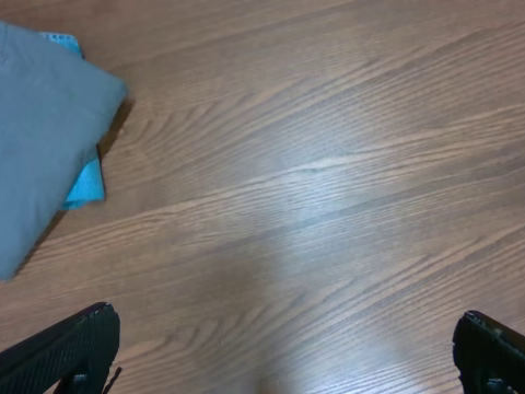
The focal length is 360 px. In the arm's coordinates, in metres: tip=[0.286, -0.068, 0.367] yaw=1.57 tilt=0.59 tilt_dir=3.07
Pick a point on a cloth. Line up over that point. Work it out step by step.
Cloth: pixel (28, 100)
Spot straight below the gripper: (274, 262)
Error right in the picture ≈ -0.282 m
Error up in the picture ≈ 0.183 m
Picture right, in the arm's axes = (cos(yaw), sin(yaw)) = (cos(1.57), sin(1.57)) = (0.001, 1.000)
Picture up, in the arm's axes = (-sin(yaw), cos(yaw)) = (-1.000, 0.001)
Move = error right × picture right + error up × picture up = -0.282 × (0.001, 1.000) + 0.183 × (-1.000, 0.001) = (-0.183, -0.282) m
Target = tip + move = (0.286, -0.068) + (-0.183, -0.282) = (0.103, -0.350) m
Distance to move = √((-0.183)² + (-0.282)²) = 0.336 m
Already lined up (within 0.02 m)? 0.336 ≥ 0.02, so no
